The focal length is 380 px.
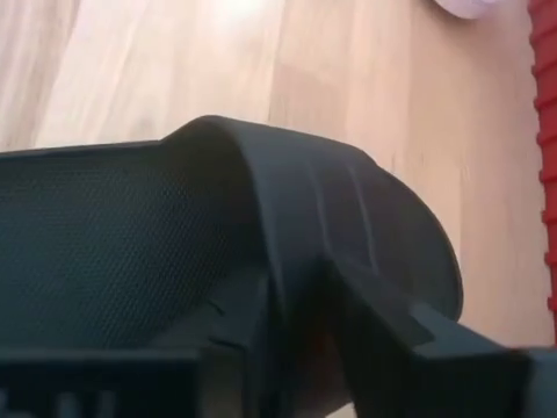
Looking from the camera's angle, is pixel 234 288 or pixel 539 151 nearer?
pixel 234 288

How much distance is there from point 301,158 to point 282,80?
0.100 m

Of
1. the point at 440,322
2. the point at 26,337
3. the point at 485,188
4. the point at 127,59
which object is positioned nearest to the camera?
the point at 440,322

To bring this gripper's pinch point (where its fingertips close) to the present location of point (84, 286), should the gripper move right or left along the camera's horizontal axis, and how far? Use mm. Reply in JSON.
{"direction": "left", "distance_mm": 66}

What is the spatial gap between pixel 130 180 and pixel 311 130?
0.106 m

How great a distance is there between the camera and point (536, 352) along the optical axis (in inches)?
1.47

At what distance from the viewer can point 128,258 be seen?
116 mm

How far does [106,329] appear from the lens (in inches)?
4.36

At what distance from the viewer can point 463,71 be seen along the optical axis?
26.8cm

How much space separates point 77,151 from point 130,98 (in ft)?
0.142

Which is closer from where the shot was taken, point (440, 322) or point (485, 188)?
point (440, 322)

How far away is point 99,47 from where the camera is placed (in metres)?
0.158

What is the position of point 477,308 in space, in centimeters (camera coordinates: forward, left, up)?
(23.3, -12.1, -6.1)

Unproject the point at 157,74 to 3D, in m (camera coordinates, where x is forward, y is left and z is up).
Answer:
(0.168, 0.055, 0.060)

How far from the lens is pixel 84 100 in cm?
15.2

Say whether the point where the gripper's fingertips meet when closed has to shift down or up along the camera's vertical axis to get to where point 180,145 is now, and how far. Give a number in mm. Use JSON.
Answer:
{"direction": "up", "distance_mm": 41}

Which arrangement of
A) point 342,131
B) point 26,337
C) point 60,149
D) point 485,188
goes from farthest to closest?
point 485,188
point 342,131
point 60,149
point 26,337

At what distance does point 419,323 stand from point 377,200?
70 mm

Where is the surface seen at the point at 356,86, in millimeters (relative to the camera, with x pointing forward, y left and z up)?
(221, -46, 72)

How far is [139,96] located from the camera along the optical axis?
162 millimetres

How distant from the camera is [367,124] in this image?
0.720 feet

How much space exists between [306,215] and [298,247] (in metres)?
0.011

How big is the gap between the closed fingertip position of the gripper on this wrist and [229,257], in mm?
24

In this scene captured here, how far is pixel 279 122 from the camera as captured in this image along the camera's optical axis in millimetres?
193

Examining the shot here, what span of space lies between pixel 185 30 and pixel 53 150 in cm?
8.9

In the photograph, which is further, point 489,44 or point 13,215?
point 489,44

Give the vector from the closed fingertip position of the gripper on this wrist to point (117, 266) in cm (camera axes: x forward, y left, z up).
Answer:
(0.5, 5.7, 0.0)
